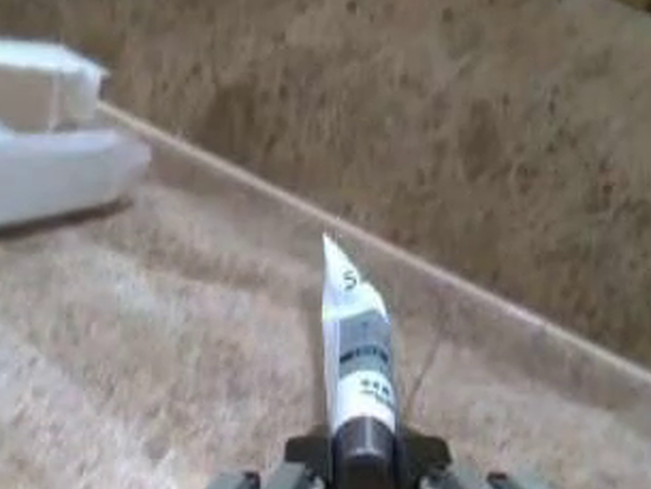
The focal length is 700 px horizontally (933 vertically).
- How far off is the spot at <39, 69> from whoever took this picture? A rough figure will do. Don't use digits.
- Twenty-eight centimetres.
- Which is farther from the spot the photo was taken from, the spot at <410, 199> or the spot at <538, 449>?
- The spot at <410, 199>.
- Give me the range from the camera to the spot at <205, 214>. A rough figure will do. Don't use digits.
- Thirty-three centimetres.
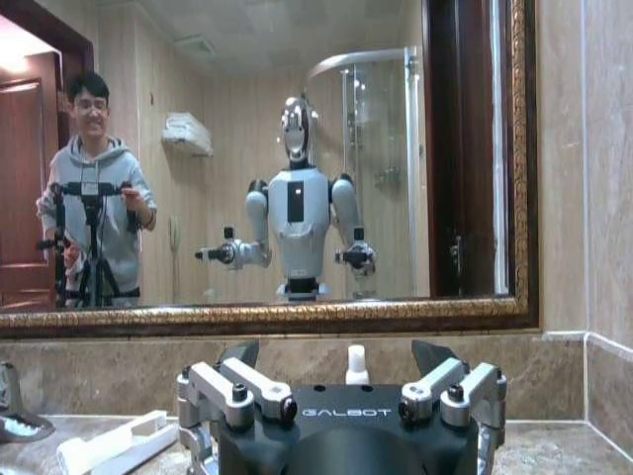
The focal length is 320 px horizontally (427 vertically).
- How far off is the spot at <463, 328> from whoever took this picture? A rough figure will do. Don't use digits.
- Sixty centimetres.
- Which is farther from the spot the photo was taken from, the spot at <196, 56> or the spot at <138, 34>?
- The spot at <196, 56>.
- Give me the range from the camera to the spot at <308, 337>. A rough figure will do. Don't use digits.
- Sixty-four centimetres.
